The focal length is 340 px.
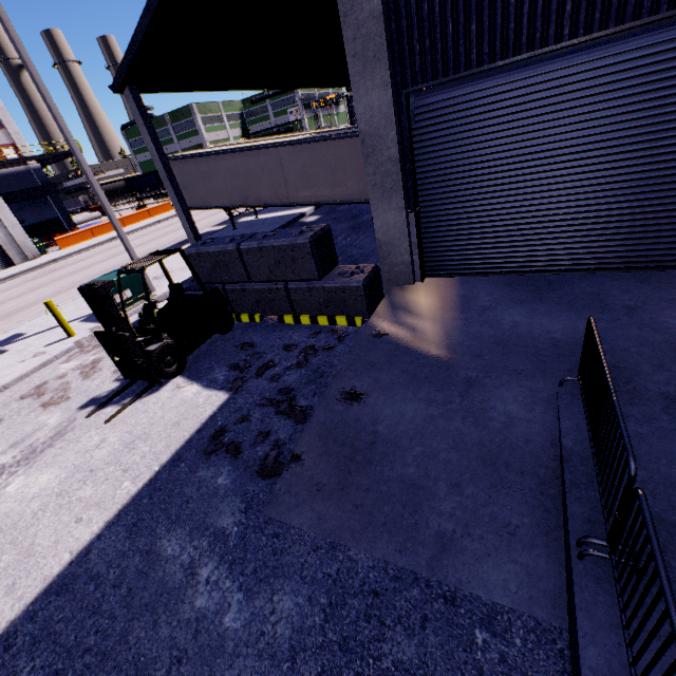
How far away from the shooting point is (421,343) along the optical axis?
17.9 ft

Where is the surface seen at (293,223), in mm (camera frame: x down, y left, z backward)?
(-6251, 2449, -18438)

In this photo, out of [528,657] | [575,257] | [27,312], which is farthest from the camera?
[27,312]

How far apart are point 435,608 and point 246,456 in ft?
9.55

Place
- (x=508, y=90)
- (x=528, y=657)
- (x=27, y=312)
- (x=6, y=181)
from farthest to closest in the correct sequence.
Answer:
(x=6, y=181), (x=27, y=312), (x=508, y=90), (x=528, y=657)

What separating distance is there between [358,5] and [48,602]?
345 inches

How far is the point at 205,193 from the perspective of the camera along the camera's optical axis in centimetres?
1883

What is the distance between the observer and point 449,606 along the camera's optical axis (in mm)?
2842

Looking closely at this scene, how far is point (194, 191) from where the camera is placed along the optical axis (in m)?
19.1

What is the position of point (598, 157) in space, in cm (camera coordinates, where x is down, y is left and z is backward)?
(-281, -407, -528)

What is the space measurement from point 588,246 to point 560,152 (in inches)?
67.0

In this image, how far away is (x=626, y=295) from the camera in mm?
5359

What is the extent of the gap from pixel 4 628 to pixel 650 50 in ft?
33.6

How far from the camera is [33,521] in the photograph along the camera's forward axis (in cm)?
462

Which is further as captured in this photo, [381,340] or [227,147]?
[227,147]

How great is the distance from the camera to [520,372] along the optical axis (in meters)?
4.44

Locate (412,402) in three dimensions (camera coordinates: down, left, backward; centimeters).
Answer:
(87, -100, -454)

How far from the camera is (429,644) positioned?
8.75 feet

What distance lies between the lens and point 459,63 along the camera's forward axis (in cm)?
521

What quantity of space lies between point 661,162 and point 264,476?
23.9 ft

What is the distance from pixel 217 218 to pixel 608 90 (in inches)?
1064

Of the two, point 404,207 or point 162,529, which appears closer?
point 162,529
